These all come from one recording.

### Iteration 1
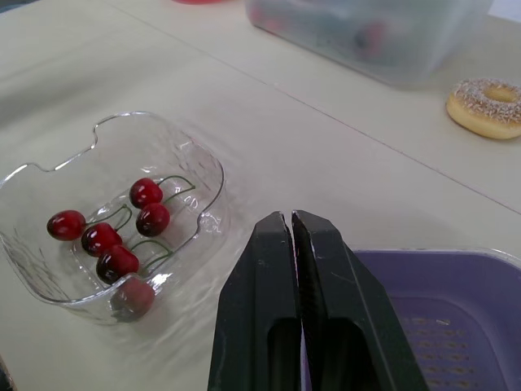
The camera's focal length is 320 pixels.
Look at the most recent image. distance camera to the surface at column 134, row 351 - 9.3 in
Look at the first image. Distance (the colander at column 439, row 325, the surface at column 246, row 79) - 14.7 in

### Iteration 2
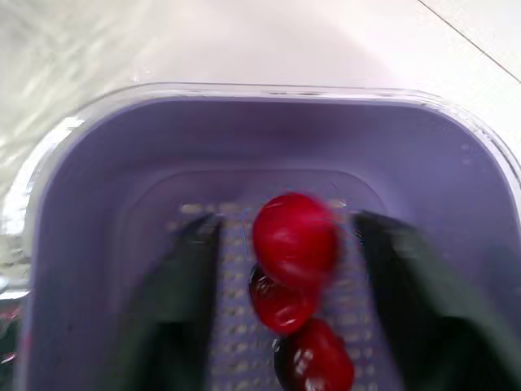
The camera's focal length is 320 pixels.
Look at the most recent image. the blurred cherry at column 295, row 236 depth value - 3.5 in

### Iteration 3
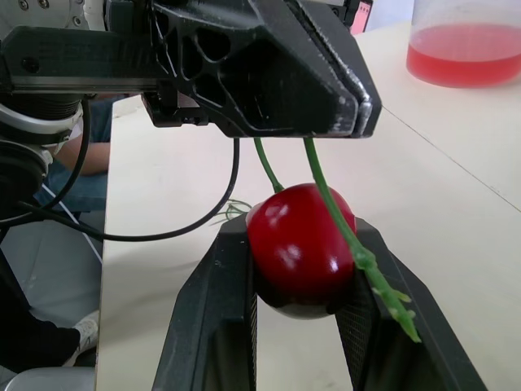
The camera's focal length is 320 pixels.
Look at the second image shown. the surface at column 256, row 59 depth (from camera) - 7.0 in
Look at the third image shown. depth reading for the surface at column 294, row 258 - 2.5 in

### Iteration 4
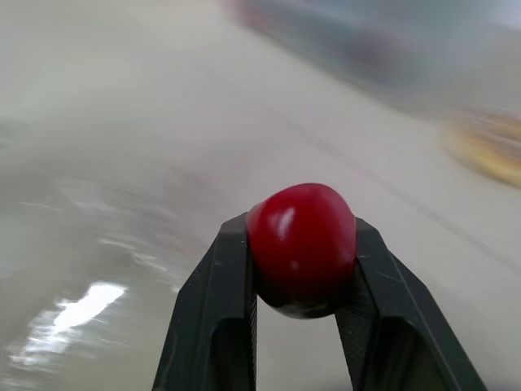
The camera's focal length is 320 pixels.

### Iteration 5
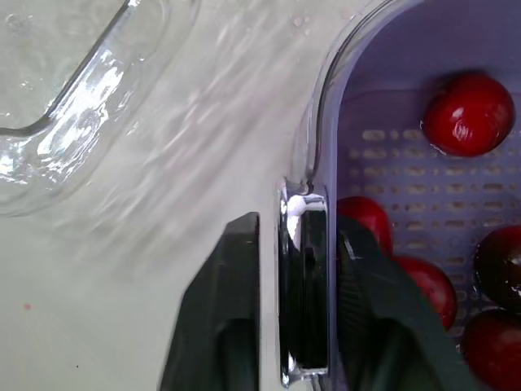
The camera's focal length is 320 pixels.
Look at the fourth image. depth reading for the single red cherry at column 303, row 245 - 2.6 in
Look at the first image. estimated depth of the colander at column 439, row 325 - 8.7 in
